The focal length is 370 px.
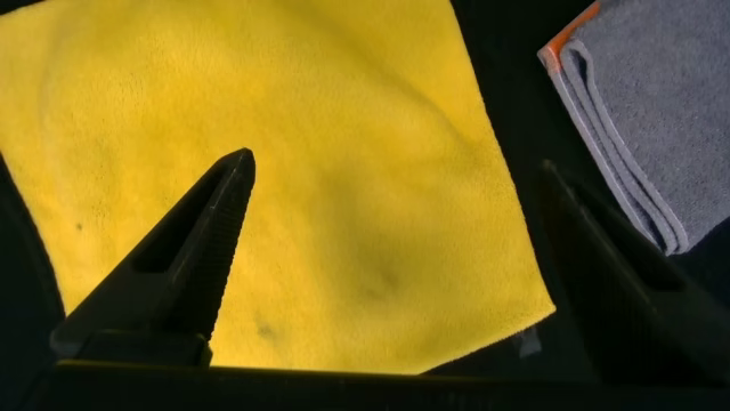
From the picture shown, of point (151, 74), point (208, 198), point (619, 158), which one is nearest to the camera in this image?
point (208, 198)

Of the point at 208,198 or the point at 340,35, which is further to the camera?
the point at 340,35

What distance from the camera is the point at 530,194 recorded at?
0.753 ft

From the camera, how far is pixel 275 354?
219 millimetres

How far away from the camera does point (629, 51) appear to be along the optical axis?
22.0 centimetres

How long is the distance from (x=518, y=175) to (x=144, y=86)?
22.2 cm

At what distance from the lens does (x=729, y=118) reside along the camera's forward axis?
0.237 m

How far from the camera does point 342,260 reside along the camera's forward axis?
0.221 m

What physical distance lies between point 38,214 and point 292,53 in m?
0.165

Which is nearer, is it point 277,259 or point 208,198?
point 208,198

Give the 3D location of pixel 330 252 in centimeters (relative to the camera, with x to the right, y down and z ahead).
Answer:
(-1.7, 2.9, 22.0)

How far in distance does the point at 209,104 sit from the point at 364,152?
0.297ft

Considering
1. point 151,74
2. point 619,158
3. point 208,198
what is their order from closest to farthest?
1. point 208,198
2. point 151,74
3. point 619,158

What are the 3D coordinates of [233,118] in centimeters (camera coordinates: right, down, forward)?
(-7.0, -4.8, 20.6)

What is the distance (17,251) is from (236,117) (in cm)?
14.2

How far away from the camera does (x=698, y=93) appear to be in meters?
0.233

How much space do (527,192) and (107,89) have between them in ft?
0.815

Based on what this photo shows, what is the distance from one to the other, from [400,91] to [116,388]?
193mm

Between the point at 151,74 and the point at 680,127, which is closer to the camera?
the point at 151,74

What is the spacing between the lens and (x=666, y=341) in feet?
0.219

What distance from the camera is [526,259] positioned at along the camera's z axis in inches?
8.93

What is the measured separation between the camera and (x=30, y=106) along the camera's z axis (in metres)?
0.195

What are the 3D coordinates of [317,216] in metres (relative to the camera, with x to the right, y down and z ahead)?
(-0.024, 0.007, 0.217)
